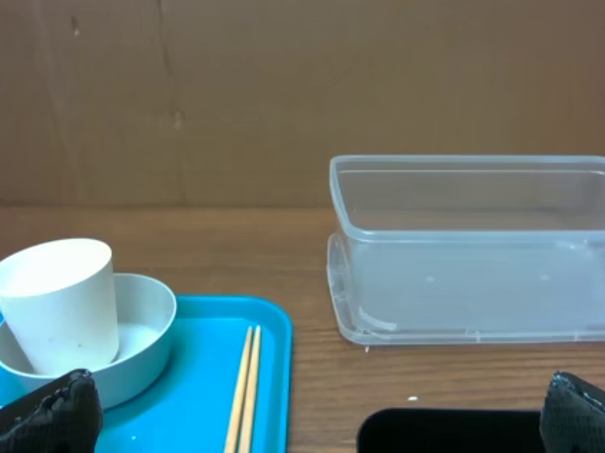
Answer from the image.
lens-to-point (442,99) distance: 58 centimeters.
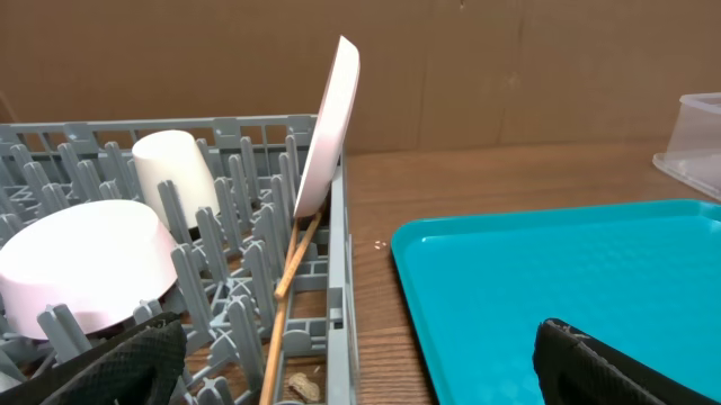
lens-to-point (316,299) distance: 33 centimeters.
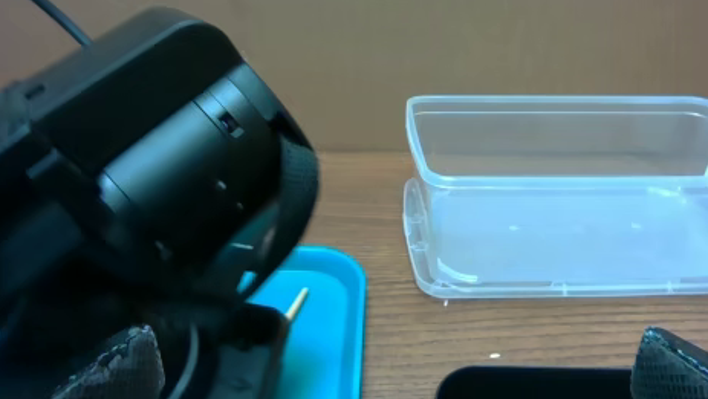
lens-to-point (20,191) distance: 13 centimeters.
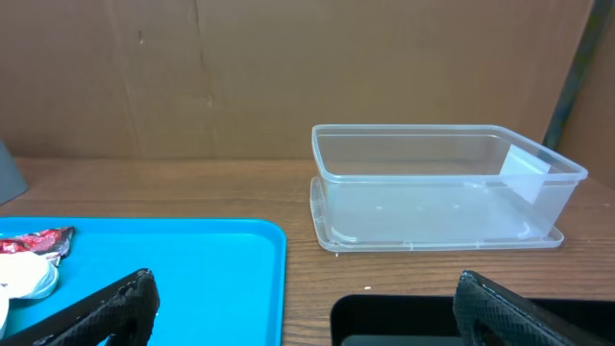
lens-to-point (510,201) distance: 36 centimeters.
